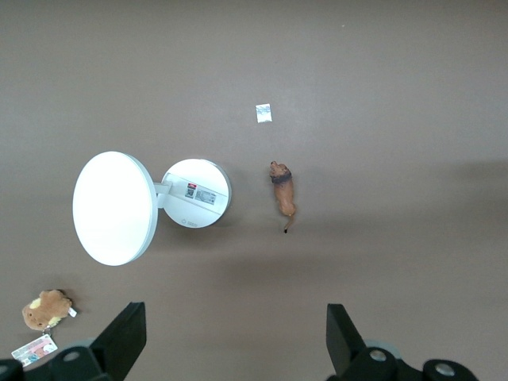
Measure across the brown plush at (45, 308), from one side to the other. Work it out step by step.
Physical span ≈ 6.0 cm
Opposite edges: (37, 298), (57, 323)
Span in pixels = sqrt((57 - 37)^2 + (323 - 298)^2) = 32 px
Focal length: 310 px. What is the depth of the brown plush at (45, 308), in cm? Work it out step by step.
Distance from the camera = focal length * physical span / span in pixels = 310 * 6.0 / 32 = 58.1 cm
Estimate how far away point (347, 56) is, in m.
0.51
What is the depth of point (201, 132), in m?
0.54
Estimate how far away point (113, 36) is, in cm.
52.9
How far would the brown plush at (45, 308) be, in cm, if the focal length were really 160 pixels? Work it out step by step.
Distance from the camera = focal length * physical span / span in pixels = 160 * 6.0 / 32 = 30.0 cm
